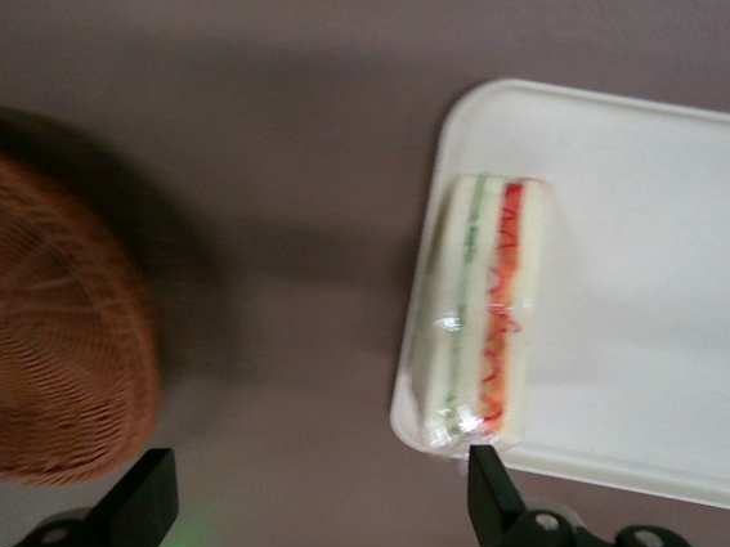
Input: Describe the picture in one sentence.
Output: A wrapped sandwich lies at the left side of a white tray on a greyish-brown surface, with a brown wicker basket to the left and black gripper fingers at the bottom edge.
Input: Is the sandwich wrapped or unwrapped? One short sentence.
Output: The sandwich is wrapped in clear plastic.
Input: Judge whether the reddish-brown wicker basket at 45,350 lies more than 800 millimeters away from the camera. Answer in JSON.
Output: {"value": false}
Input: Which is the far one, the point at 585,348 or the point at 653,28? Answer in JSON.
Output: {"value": "point at 585,348"}
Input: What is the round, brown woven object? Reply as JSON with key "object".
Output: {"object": "wicker basket"}
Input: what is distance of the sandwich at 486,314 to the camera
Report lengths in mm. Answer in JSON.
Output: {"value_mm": 254}
